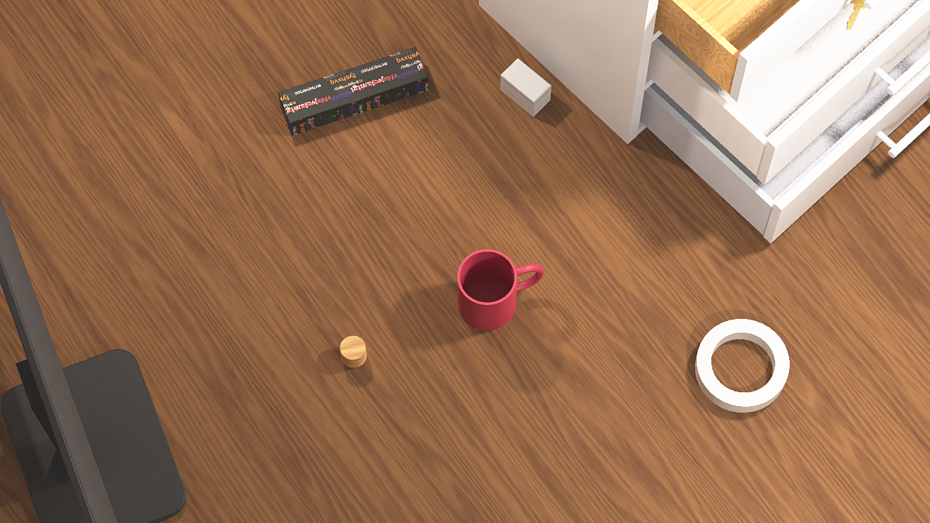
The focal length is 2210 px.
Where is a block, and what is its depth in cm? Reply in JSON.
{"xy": [525, 87], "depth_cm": 273.8}
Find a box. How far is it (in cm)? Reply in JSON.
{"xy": [353, 91], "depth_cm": 274.3}
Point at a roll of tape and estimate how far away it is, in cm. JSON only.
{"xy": [755, 336], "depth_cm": 264.1}
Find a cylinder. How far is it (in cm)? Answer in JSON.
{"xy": [353, 351], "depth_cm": 262.7}
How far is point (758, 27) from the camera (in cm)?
251.3
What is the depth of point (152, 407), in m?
2.623
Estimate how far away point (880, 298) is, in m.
2.679
